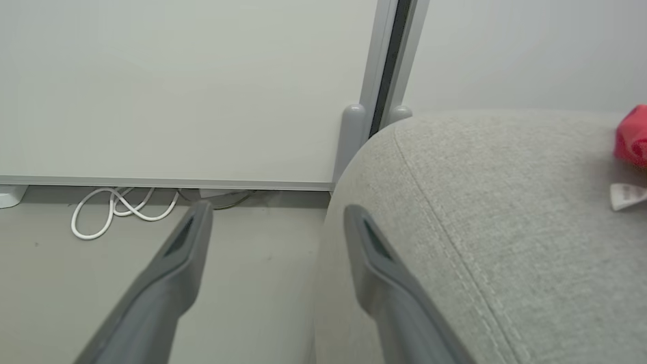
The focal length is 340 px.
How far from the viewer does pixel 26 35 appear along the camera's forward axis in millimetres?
443

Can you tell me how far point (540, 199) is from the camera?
0.584 ft

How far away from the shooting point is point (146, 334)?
0.198 feet

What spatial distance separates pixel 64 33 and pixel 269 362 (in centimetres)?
55.6

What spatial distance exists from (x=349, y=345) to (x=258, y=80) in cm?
43.4

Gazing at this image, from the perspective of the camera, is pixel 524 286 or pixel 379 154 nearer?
pixel 524 286

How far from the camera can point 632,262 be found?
0.139 m

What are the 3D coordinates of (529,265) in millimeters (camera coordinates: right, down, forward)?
(85, 35, 147)

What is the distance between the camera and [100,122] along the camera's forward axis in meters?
0.530

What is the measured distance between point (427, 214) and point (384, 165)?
69 mm

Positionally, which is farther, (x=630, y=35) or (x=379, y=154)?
(x=630, y=35)

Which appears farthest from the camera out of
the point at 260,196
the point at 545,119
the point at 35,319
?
the point at 260,196

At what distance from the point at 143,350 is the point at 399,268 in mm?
59

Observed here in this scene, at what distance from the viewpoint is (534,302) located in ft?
0.438

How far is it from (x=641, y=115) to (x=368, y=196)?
0.148 metres

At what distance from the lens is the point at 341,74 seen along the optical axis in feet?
1.796

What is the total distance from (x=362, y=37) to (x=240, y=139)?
0.257m

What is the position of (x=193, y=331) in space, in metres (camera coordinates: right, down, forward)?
(-0.186, 0.214, 0.450)

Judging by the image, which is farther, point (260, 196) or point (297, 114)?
point (260, 196)

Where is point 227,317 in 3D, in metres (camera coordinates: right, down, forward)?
(-0.143, 0.203, 0.477)

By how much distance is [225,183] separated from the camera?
24.84 inches

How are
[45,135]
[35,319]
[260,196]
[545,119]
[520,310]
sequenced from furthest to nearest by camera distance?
[260,196]
[45,135]
[35,319]
[545,119]
[520,310]

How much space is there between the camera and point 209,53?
0.498 m
